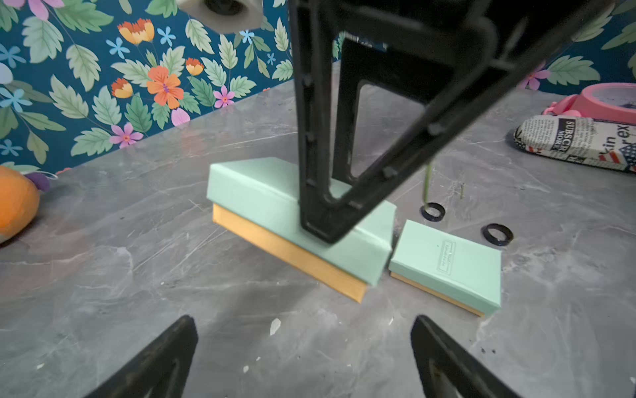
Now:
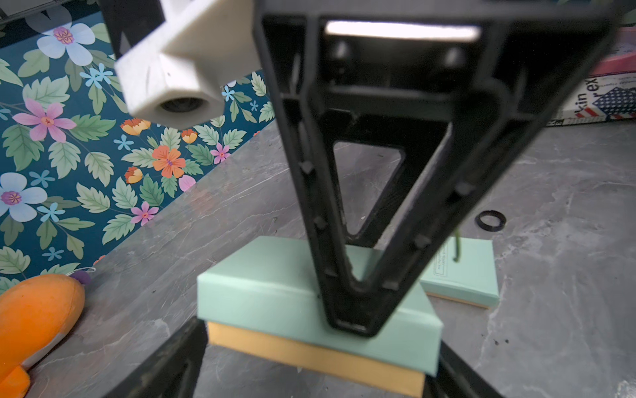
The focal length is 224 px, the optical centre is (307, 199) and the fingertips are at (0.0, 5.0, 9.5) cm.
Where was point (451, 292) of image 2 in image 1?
[450, 291]
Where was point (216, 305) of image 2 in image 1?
[222, 191]
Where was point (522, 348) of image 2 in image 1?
[507, 361]
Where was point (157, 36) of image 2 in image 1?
out of view
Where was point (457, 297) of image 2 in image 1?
[454, 298]
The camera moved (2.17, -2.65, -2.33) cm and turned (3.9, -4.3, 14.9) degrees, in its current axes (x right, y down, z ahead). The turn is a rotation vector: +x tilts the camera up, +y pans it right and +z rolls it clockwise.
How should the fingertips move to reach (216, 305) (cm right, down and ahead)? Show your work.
In image 1: (222, 191)
Lens distortion: small, but non-square pixels can throw off triangulation
Estimated depth: about 7.9 cm
Right of the camera: about -3.2 cm
Down from the camera: about 3.5 cm
From the fingertips = (right, down, depth) - fingertips = (-3.2, 3.5, 7.9) - (0.0, 5.0, 9.5) = (-3.2, -1.5, -1.6) cm
Would closing now pinch that exact spot? no
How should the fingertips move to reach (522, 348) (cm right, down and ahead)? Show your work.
In image 1: (507, 361)
Lens distortion: small
Corrected for the turn = (507, 361) rotated by (-3.9, 4.3, -14.9) degrees = (594, 332)
Disparity in x = 594 - 522 = 72 px
Pixels from centre = 594 - 307 = 287 px
Depth = (focal length * move right - pixels from centre * move ahead) / disparity = (224 * 2.17 - 287 * (-2.33)) / 72 = (486.08 - (-668.71)) / 72 = 1154.79 / 72 = 16.0 cm
Right of the camera: about 15.4 cm
Down from the camera: about 9.9 cm
From the fingertips = (right, down, depth) - fingertips = (15.4, 9.9, 16.0) - (0.0, 5.0, 9.5) = (15.4, 4.9, 6.5) cm
Would closing now pinch that exact spot? no
